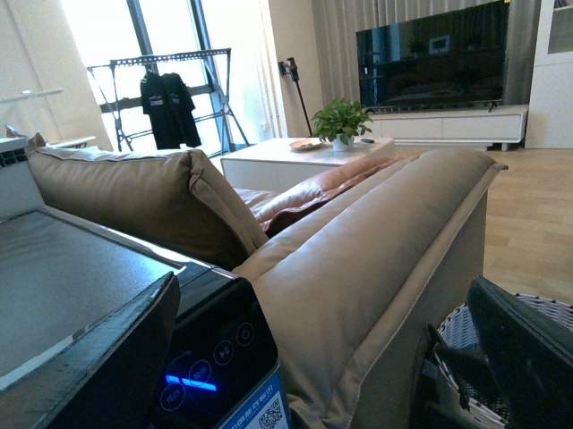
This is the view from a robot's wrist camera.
- farther target (the point at (212, 317), the woven basket at (466, 332)): the woven basket at (466, 332)
